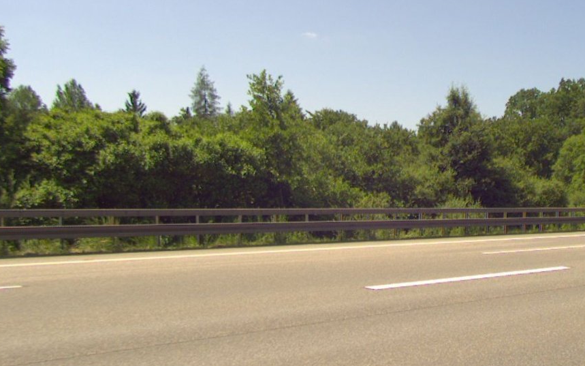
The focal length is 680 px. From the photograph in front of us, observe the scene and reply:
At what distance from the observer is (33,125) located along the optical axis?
24.9 m

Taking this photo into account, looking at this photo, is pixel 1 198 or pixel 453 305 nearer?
pixel 453 305

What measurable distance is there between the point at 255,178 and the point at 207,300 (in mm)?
16942

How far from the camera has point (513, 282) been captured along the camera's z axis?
11575mm

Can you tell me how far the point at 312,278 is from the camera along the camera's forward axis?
12434 millimetres

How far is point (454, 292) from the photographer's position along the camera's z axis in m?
10.5

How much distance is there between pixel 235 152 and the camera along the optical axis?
26.4 metres

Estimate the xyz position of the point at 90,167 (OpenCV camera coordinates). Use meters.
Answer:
(-6.65, -0.48, 23.37)

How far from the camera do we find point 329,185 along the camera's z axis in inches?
1181

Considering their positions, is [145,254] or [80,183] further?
[80,183]

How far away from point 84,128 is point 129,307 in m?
15.9

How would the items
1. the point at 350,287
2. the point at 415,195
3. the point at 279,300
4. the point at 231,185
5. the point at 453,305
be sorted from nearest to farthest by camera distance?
the point at 453,305 → the point at 279,300 → the point at 350,287 → the point at 231,185 → the point at 415,195

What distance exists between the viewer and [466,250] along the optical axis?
18860mm

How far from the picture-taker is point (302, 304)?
373 inches

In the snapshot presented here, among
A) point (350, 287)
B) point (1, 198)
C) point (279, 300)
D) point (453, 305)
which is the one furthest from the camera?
point (1, 198)

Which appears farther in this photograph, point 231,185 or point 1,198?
point 231,185

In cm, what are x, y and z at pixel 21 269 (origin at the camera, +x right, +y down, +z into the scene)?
(-538, 168, 1419)

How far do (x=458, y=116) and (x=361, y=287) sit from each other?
2816cm

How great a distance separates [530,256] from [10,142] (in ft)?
60.8

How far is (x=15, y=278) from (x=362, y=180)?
22.7 metres

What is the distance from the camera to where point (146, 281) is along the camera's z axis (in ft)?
39.5

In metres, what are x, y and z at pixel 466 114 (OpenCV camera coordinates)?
(9.85, -3.75, 37.38)

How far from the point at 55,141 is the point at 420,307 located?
17693 millimetres
